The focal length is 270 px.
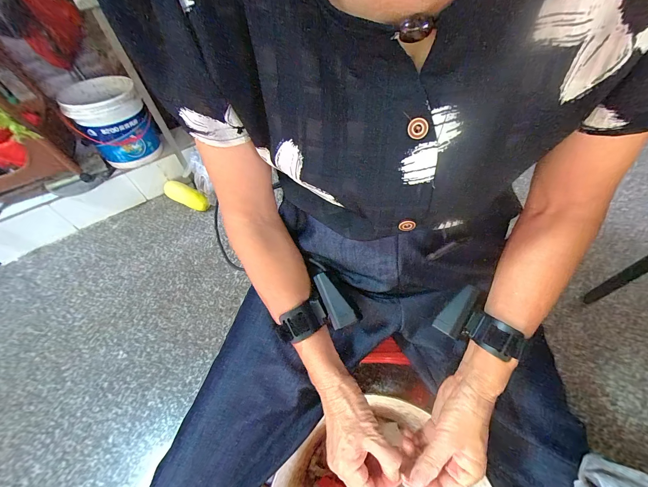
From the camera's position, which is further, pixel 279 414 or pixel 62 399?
pixel 62 399

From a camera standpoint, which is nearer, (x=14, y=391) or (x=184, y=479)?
(x=184, y=479)

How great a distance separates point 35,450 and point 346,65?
42.66 inches

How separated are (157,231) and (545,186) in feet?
3.880

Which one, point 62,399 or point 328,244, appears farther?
point 62,399

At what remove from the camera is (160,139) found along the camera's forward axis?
3.454 feet

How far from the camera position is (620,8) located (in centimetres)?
14.2

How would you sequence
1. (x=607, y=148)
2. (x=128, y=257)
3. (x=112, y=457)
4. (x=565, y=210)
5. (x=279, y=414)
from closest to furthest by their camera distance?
(x=607, y=148) → (x=565, y=210) → (x=279, y=414) → (x=112, y=457) → (x=128, y=257)

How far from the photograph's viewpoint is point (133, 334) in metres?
0.848

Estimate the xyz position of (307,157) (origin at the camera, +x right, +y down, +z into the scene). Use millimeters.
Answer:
(-13, -69, 218)

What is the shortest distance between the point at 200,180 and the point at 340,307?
0.933 metres

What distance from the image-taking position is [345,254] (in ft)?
1.077

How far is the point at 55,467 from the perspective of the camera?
0.659 meters

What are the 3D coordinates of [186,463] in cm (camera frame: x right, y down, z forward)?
(-14.5, 23.0, 28.8)

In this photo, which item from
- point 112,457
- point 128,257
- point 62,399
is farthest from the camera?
point 128,257

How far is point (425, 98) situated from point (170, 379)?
0.913m

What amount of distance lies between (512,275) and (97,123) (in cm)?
113.8

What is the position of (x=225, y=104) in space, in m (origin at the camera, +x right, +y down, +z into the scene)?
(-0.073, -0.103, 0.204)

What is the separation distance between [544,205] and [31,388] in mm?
1220

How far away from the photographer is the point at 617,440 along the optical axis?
62.3 cm

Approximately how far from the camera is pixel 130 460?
2.177 ft

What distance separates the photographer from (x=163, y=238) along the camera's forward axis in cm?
104.9

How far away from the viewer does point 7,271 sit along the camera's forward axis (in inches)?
36.23
